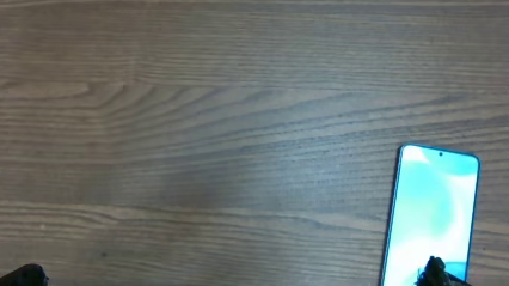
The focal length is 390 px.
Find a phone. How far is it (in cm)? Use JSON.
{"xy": [437, 172], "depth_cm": 36.5}
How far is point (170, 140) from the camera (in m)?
0.384
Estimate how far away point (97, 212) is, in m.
0.378
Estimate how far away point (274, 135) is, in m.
0.381
